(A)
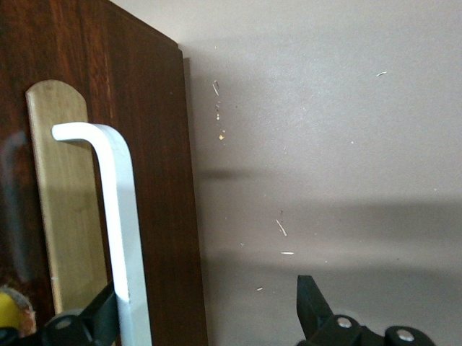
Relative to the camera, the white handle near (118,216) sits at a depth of 122 millimeters.
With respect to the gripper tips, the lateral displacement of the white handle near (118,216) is 40 millimeters to the left.
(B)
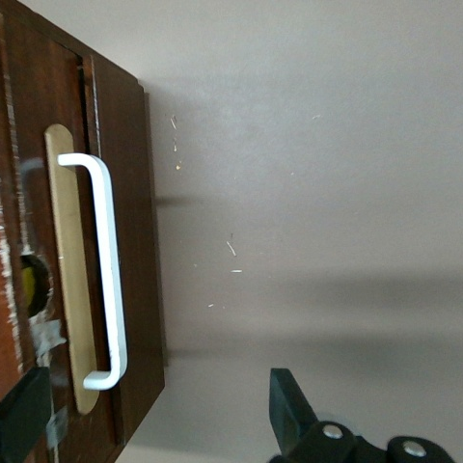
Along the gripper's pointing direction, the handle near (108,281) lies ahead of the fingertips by 84 millimeters.
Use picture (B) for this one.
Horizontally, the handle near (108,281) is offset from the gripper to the left.
